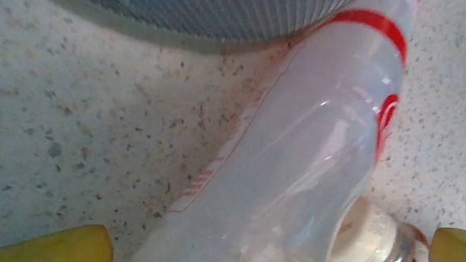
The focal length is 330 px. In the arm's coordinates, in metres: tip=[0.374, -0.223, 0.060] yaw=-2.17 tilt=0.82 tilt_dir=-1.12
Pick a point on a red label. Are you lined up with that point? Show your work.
Red label: pixel (390, 105)
Where the gripper would land, going straight down: (269, 245)
Error right in the picture ≈ 0.048 m
Error up in the picture ≈ 0.047 m
Picture right, in the arm's axes = (cos(yaw), sin(yaw)) = (cos(-2.17), sin(-2.17)) = (-0.564, -0.826)
Picture up, in the arm's axes = (-sin(yaw), cos(yaw)) = (0.826, -0.564)
Move = error right · picture right + error up · picture up = 0.048 · (-0.564, -0.826) + 0.047 · (0.826, -0.564) = (0.012, -0.066) m
Goal = tip + move = (0.374, -0.223) + (0.012, -0.066) = (0.386, -0.289) m
Length of the move = √(0.012² + (-0.066)²) = 0.067 m
Lined up (within 0.02 m)? 0.067 ≥ 0.02, so no
